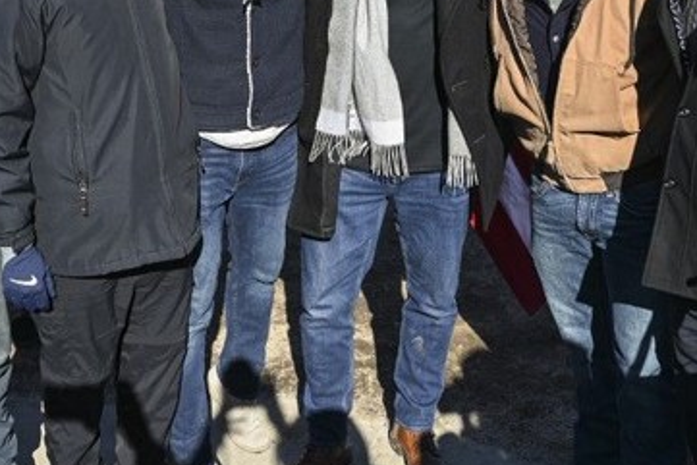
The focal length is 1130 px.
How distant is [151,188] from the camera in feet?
9.70

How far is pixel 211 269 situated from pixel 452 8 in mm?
1064

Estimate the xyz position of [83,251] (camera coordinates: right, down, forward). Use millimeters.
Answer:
(-679, 47, 2907)

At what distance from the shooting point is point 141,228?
2955 mm

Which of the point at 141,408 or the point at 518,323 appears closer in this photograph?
the point at 141,408

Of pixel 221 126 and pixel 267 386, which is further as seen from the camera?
pixel 267 386

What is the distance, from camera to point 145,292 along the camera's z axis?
3138 millimetres

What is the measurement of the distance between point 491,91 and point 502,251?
637 millimetres

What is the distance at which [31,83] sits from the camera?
9.06 feet

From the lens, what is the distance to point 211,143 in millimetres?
3322

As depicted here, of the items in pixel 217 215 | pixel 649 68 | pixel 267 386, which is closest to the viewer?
pixel 649 68

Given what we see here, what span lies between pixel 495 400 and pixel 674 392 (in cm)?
116

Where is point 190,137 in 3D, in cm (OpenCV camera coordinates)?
(-44, -26, 310)

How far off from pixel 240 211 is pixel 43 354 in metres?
0.77

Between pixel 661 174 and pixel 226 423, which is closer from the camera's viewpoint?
pixel 661 174

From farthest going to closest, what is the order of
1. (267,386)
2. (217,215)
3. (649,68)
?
(267,386), (217,215), (649,68)

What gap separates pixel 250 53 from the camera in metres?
3.27

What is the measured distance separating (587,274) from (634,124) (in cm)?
52

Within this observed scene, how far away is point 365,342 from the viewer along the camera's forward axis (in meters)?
4.62

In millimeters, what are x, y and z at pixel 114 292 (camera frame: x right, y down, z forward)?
(-631, 159, 3071)

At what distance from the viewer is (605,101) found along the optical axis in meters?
2.89

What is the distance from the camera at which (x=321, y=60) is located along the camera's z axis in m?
3.34

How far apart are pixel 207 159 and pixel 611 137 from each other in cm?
117
